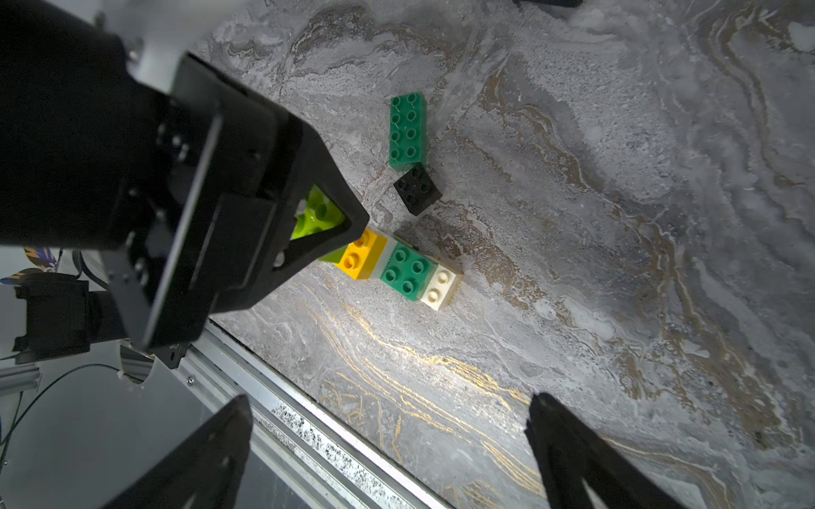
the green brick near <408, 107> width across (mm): 34
